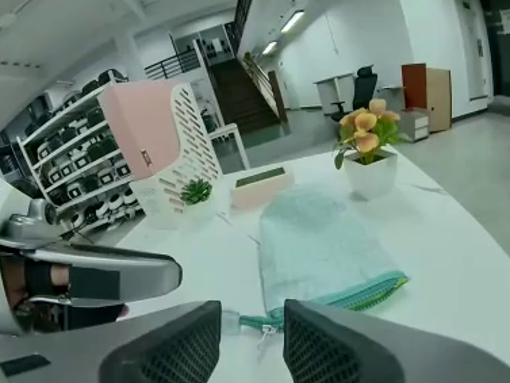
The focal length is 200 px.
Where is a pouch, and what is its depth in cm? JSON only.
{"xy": [318, 242], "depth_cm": 23.4}
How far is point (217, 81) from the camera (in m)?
4.723
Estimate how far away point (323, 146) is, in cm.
299.3
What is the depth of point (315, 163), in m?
0.524
